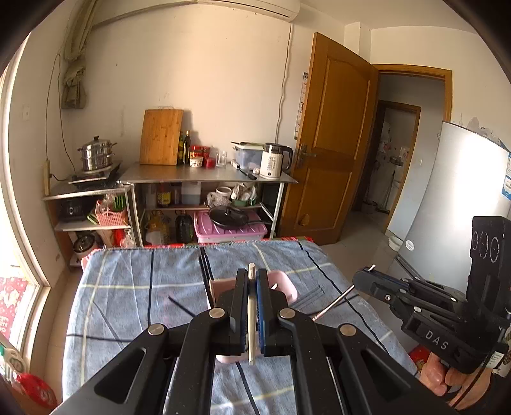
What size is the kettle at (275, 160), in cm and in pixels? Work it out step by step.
True size ≈ 24.0 cm
Edges: (272, 179), (279, 144)
Size in pixels = √((279 − 272)² + (179 − 144)²) = 36 px
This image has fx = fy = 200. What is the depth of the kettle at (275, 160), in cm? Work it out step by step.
Distance = focal length × true size ÷ size in pixels = 200 × 24.0 ÷ 36 = 133.3 cm
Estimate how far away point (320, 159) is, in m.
1.47
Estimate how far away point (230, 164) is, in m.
1.58
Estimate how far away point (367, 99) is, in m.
1.28
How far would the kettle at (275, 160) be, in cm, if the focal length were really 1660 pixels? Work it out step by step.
Distance = focal length × true size ÷ size in pixels = 1660 × 24.0 ÷ 36 = 1106.7 cm
